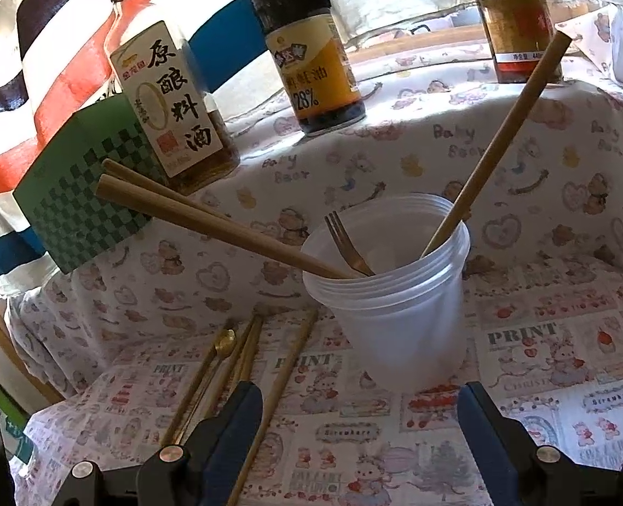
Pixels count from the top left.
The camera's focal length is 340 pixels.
(1) Please give distance of the green checkered box located at (82,191) from the spot at pixel (181,87). Round it.
Solution: 14 cm
(2) Quick one: the translucent plastic cup located at (394,306) nearer the lens than the green checkered box located at (82,191)? Return a boolean.
Solution: True
(3) I want to know how far the fork located at (345,246) is from the camera. Round it.
Solution: 21 cm
